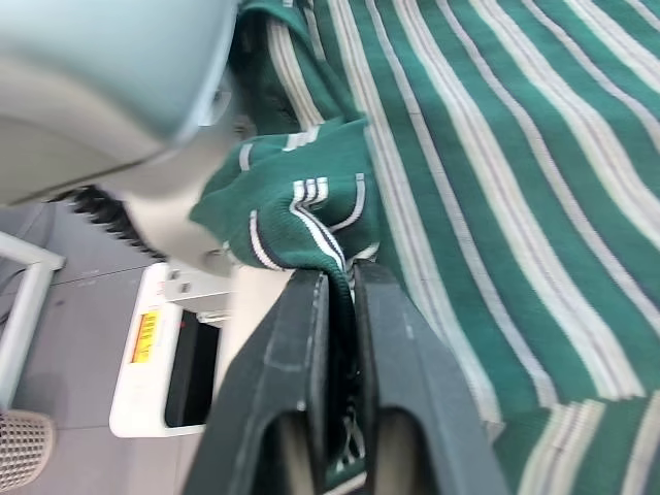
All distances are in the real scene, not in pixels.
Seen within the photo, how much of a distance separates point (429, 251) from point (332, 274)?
0.173ft

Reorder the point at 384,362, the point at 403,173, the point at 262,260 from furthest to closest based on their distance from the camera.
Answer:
the point at 403,173, the point at 262,260, the point at 384,362

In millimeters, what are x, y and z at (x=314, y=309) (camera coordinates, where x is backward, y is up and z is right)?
(-68, -10, -4)

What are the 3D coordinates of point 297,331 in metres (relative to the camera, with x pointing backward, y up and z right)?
(-0.064, -0.014, -0.007)

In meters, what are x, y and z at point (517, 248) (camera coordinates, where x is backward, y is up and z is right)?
(-0.115, 0.005, 0.067)

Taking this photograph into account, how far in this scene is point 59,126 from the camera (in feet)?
0.332

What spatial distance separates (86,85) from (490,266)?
146 mm

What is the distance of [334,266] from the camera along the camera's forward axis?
0.084 metres

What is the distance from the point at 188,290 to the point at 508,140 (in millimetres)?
259

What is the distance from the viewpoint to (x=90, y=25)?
9.2 centimetres

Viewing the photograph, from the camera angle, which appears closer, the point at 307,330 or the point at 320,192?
the point at 307,330

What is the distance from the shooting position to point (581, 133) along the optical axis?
12.7 cm

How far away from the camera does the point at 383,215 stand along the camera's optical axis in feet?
0.413

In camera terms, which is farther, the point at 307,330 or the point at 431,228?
the point at 431,228

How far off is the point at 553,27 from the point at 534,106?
0.217 ft

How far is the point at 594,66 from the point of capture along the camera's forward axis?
5.71 inches

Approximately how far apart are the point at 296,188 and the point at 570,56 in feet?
0.512

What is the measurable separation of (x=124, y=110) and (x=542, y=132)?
16.0 cm

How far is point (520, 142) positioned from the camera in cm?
13.0

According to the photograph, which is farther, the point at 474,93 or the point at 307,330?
the point at 474,93

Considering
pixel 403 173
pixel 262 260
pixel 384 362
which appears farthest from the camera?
pixel 403 173

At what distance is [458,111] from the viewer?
14.0 centimetres

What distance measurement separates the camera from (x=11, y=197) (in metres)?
0.140
